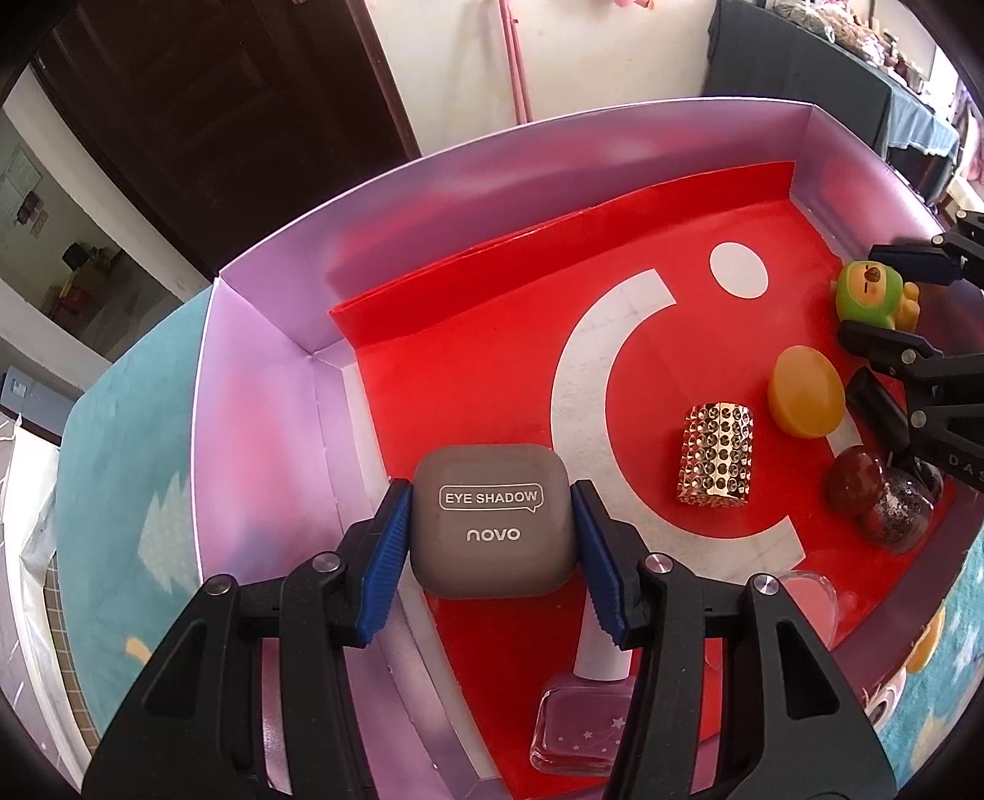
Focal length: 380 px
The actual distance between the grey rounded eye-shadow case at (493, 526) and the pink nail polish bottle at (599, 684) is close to 5.8 cm.
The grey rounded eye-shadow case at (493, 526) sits 9.9 cm from the camera.
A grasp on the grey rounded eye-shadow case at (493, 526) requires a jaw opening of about 4.5 cm.
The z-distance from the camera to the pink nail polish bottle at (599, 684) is 8.1 cm.
